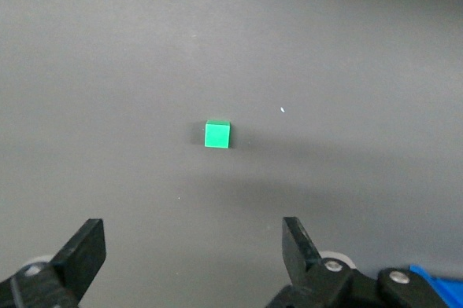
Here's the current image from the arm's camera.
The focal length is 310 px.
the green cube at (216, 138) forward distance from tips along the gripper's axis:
30 centimetres
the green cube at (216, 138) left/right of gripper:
right
